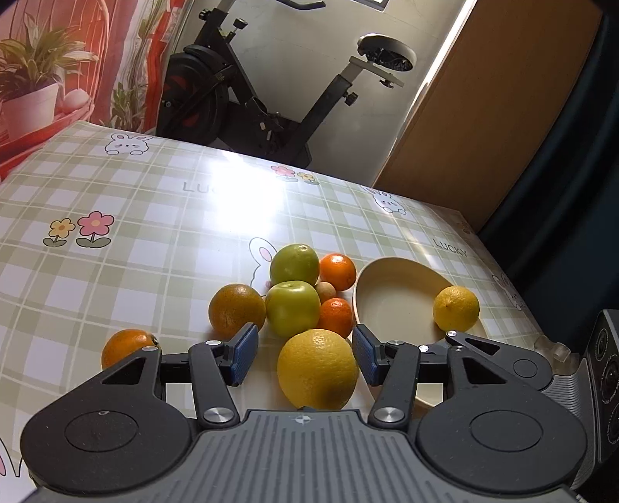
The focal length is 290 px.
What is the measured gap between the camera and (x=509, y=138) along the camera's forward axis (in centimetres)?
51.6

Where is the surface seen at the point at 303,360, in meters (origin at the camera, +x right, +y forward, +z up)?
(0.000, 0.167, -0.059)

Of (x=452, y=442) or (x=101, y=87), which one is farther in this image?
(x=101, y=87)

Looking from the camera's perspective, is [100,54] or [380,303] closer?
[380,303]

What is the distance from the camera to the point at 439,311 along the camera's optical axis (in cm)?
29.5

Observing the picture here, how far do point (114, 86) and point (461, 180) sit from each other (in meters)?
0.94

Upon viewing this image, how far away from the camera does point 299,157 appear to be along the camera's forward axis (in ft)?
3.51

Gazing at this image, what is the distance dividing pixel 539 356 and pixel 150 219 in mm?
358

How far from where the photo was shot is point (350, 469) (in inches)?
1.73

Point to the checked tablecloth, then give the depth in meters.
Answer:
(155, 217), 0.275 meters

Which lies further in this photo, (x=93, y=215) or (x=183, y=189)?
(x=183, y=189)

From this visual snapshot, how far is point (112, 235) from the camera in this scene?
23.7 centimetres

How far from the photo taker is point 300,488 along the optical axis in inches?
1.56

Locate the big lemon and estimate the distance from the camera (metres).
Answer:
[317,370], 0.161 metres

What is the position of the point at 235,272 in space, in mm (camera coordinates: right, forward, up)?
(-64, 268, -10)

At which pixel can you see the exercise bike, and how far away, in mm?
(263, 123), 813 mm

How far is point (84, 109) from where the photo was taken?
1.438 feet

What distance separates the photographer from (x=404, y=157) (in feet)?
2.10

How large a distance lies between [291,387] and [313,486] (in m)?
0.14

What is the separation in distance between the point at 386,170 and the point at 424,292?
42.8 cm
